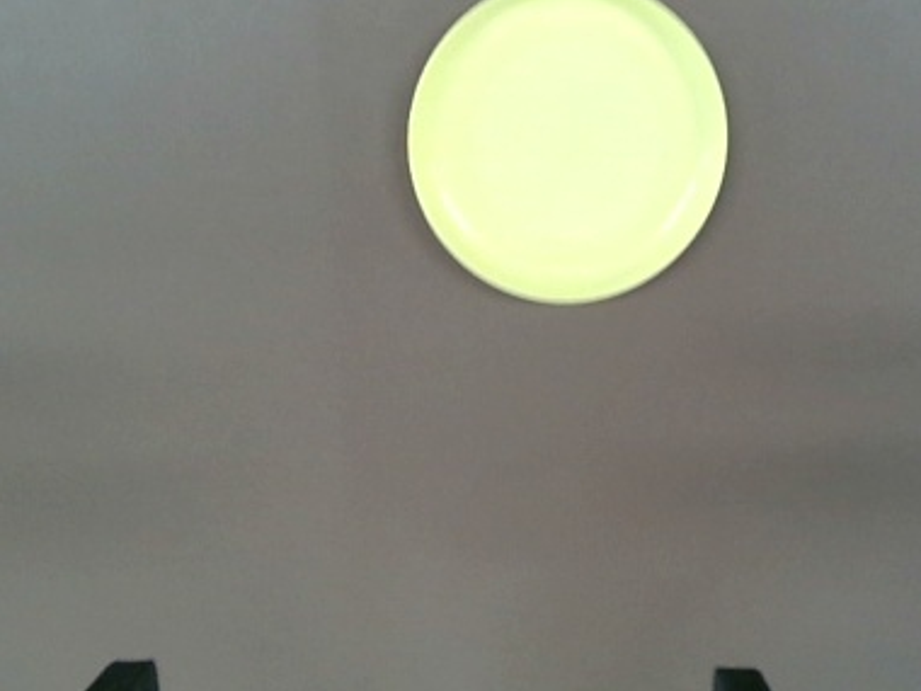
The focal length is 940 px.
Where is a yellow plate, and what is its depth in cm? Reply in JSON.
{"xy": [568, 122], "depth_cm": 54.7}
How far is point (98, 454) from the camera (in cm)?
60.9
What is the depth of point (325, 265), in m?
0.576
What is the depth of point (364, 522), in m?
0.618
